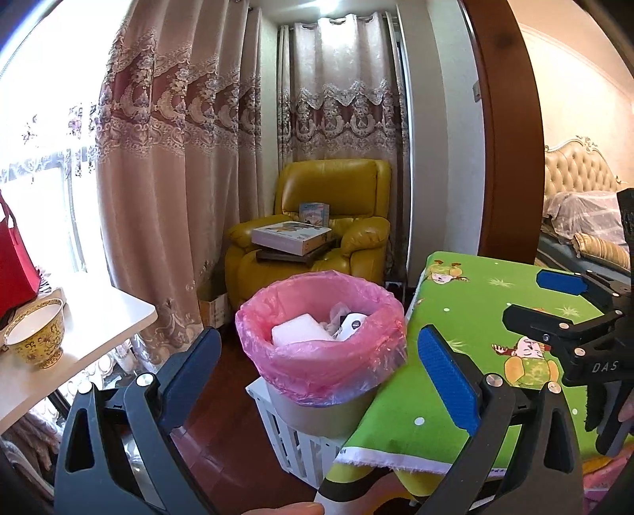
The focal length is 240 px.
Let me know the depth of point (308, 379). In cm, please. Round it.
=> That's 26 cm.
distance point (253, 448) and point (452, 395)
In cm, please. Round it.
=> Somewhere around 100 cm.
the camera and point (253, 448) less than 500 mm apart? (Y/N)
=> N
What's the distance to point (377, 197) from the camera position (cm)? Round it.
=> I'd say 158 cm.
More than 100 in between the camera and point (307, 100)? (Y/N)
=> N
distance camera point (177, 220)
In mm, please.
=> The camera is 1017 mm from point (177, 220).
